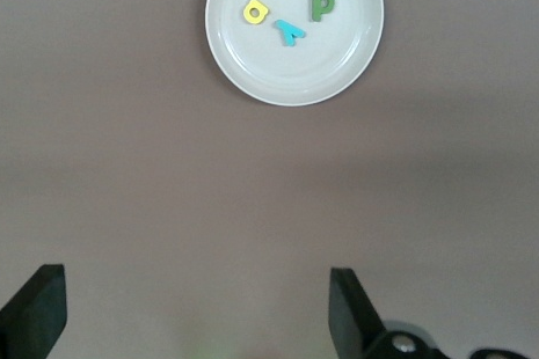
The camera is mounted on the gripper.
tool tip to the beige plate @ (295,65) along axis:
0.38 meters.
L/R of the beige plate w.r.t. gripper:
Right.
